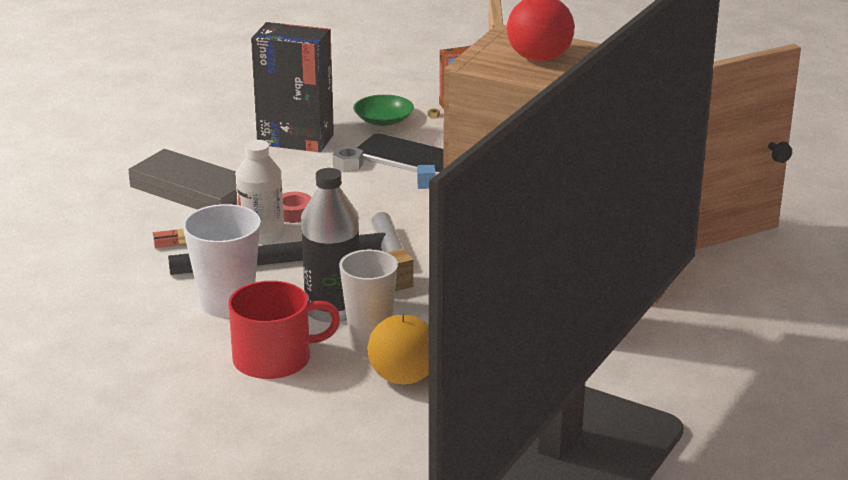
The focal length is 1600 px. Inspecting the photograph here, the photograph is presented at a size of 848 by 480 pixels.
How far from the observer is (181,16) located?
2749 millimetres

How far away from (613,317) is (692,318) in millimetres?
282

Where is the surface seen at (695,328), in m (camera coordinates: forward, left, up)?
(1.901, -0.322, -0.105)

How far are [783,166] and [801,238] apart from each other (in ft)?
0.330

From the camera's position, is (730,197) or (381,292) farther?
(730,197)

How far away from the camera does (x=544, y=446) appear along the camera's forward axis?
166.7cm

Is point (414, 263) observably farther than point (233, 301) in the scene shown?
Yes

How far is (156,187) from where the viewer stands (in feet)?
7.148

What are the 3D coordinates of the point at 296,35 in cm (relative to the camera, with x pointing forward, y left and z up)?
(224.5, 17.9, 28.7)

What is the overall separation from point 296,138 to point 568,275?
2.817 feet

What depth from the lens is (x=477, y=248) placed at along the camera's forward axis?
132.4cm

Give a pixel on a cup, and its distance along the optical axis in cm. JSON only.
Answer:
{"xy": [219, 257], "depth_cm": 186.7}

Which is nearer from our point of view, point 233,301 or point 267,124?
point 233,301

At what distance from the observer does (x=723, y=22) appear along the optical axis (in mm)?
2727

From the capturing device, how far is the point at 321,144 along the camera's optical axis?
7.534 feet

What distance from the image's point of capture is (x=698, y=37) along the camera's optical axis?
65.97 inches

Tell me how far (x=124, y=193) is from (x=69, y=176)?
0.099 metres

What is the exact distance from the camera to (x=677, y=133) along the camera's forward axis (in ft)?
5.564
